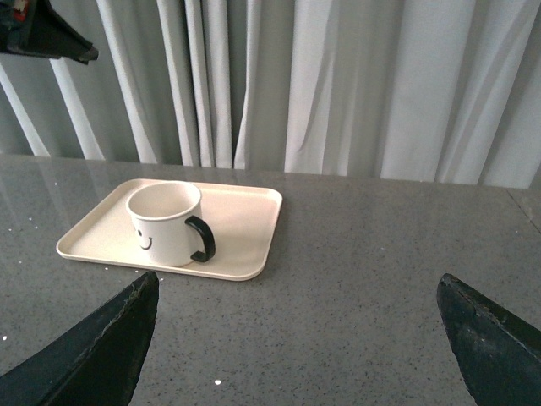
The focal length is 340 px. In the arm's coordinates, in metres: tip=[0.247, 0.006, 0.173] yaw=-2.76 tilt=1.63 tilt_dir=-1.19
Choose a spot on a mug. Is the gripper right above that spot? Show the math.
Mug: at (165, 223)
Where the gripper would land: below the picture
Gap right in the picture ~ -0.138 m
Gap up in the picture ~ 0.271 m
Picture right, in the arm's axes = (cos(yaw), sin(yaw)) = (cos(-2.76), sin(-2.76)) = (-0.928, -0.372)
Picture up, in the arm's axes = (-sin(yaw), cos(yaw)) = (0.372, -0.928)
Move = gap right * picture right + gap up * picture up = -0.138 * (-0.928, -0.372) + 0.271 * (0.372, -0.928) = (0.229, -0.200) m
Goal = tip + move = (0.247, 0.006) + (0.229, -0.200) = (0.476, -0.194) m
Length of the move = sqrt(0.229**2 + (-0.200)**2) = 0.304 m
Lined up (within 0.02 m)? 0.304 >= 0.02, so no
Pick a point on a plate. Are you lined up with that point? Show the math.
Plate: at (246, 220)
Where the gripper would land: below the picture
Gap right in the picture ~ -0.053 m
Gap up in the picture ~ 0.399 m
Picture right, in the arm's axes = (cos(yaw), sin(yaw)) = (cos(-2.76), sin(-2.76)) = (-0.928, -0.372)
Picture up, in the arm's axes = (-sin(yaw), cos(yaw)) = (0.372, -0.928)
Move = gap right * picture right + gap up * picture up = -0.053 * (-0.928, -0.372) + 0.399 * (0.372, -0.928) = (0.198, -0.351) m
Goal = tip + move = (0.247, 0.006) + (0.198, -0.351) = (0.445, -0.345) m
Length of the move = sqrt(0.198**2 + (-0.351)**2) = 0.403 m
Lined up (within 0.02 m)? 0.403 >= 0.02, so no
